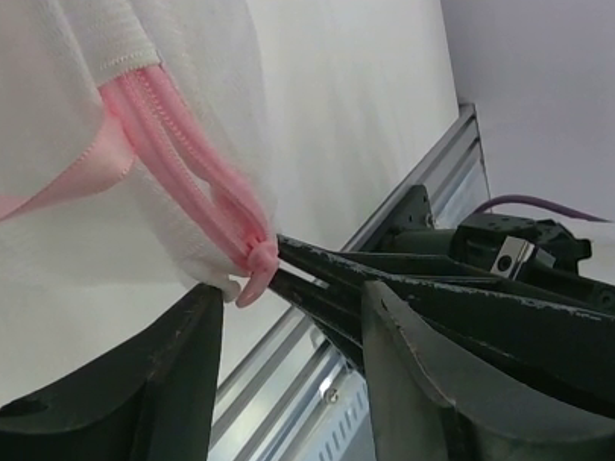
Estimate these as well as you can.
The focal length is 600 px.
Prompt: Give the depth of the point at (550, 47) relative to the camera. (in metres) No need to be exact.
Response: 0.65 m

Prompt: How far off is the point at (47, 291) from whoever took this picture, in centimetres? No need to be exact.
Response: 24 cm

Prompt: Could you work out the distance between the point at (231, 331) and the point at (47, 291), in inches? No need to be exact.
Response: 5 in

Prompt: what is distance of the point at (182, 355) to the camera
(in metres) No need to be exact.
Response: 0.10 m

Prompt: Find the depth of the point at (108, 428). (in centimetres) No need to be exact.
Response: 6 cm

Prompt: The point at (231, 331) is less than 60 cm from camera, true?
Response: Yep

